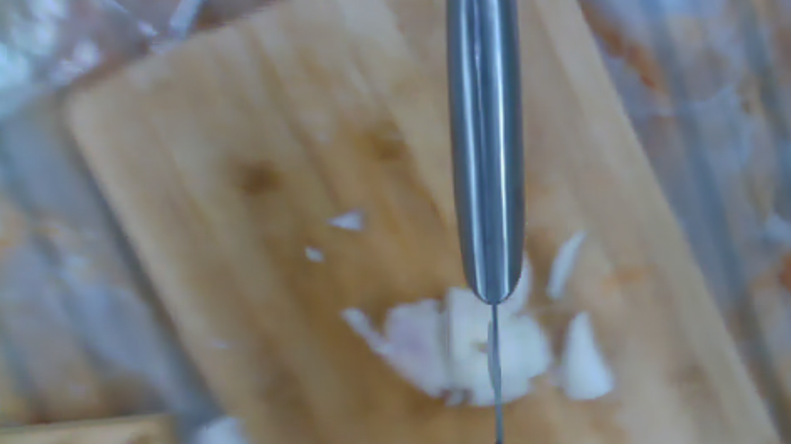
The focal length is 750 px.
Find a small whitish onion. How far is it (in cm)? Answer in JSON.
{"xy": [585, 374], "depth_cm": 36.4}
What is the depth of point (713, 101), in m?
0.364
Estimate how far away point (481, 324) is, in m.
0.332
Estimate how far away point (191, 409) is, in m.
0.391
